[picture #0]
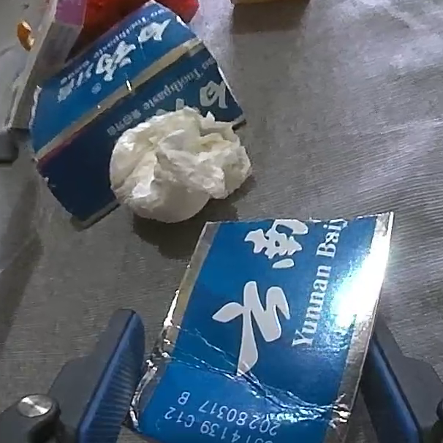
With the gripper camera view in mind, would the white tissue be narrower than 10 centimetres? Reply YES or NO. YES
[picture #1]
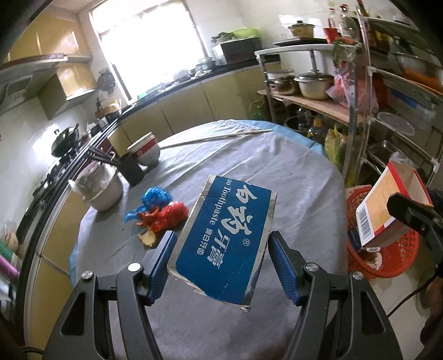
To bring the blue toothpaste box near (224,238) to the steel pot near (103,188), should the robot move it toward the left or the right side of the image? left
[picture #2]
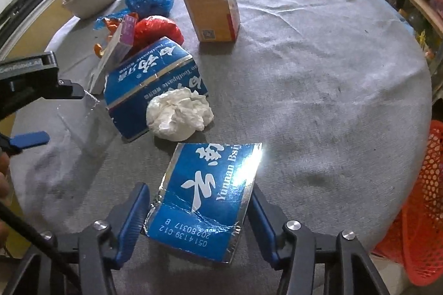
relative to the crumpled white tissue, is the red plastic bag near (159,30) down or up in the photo up
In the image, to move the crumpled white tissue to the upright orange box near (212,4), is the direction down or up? up
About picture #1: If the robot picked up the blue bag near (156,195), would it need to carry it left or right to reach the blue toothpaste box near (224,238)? right
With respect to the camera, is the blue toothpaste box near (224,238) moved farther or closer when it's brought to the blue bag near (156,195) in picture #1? farther
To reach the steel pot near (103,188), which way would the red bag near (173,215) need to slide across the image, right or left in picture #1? left
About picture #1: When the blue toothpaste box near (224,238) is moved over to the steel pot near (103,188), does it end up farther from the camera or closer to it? farther
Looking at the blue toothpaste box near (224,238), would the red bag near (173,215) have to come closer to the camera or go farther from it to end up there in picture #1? closer
